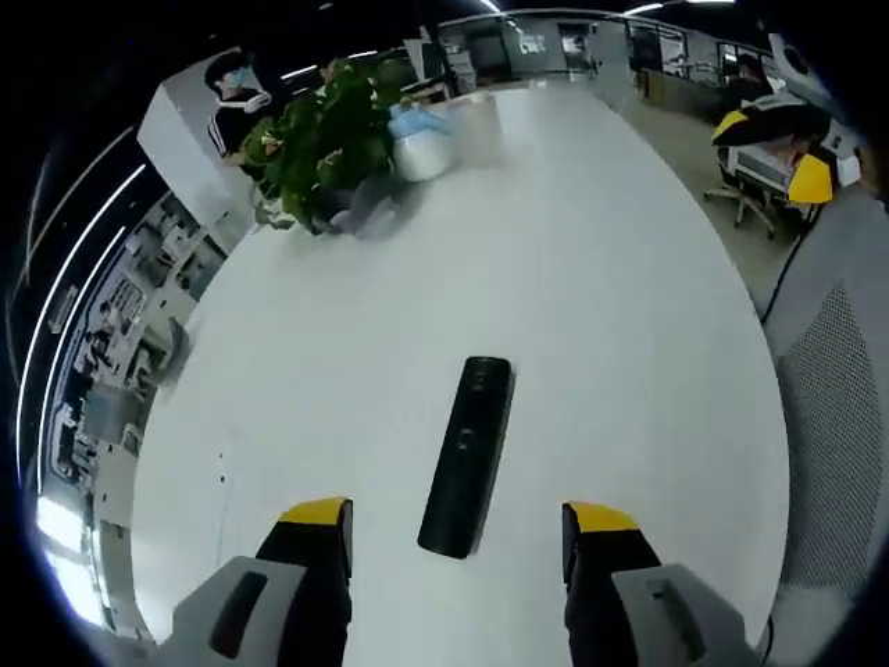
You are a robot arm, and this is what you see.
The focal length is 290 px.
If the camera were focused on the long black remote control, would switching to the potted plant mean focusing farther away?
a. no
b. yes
b. yes
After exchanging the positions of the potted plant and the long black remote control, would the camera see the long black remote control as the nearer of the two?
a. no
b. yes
a. no
